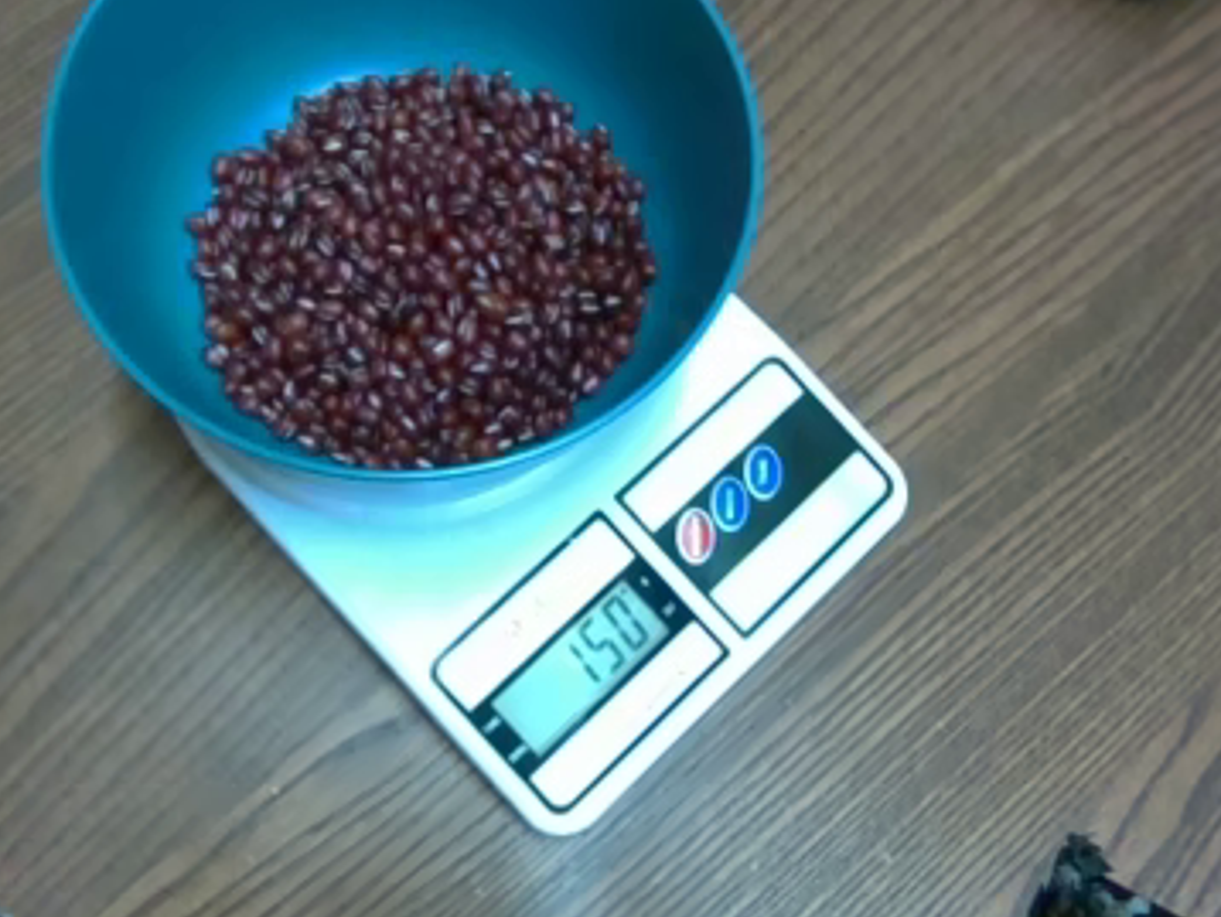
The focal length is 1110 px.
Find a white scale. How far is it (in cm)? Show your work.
Position in the image: (567, 591)
Endpoints: (372, 647), (745, 307)
Size in pixels = √((745 − 372)² + (647 − 307)²) = 505 px
Actual size ≈ 15.0 cm
Depth = focal length × actual size / size in pixels = 1110 × 15.0 / 505 = 33.0 cm
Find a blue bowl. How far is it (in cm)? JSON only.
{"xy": [257, 8], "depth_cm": 29.7}
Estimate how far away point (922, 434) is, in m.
0.352
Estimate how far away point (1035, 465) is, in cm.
35.1
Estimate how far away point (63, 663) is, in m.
0.321
